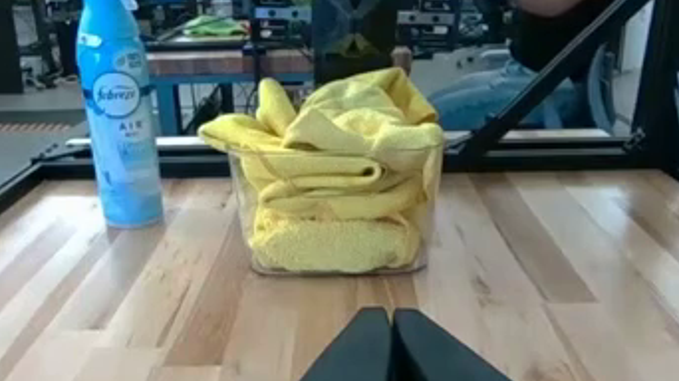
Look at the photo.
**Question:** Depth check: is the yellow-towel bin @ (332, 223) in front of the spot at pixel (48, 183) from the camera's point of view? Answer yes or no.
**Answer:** yes

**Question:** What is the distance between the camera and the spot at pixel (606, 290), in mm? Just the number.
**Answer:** 487

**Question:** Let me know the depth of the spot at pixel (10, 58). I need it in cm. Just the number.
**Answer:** 479.4

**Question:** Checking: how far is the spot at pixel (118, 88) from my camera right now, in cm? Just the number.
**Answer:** 57.7

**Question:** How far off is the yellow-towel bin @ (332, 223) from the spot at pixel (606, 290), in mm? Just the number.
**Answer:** 215

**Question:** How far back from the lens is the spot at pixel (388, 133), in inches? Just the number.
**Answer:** 18.8

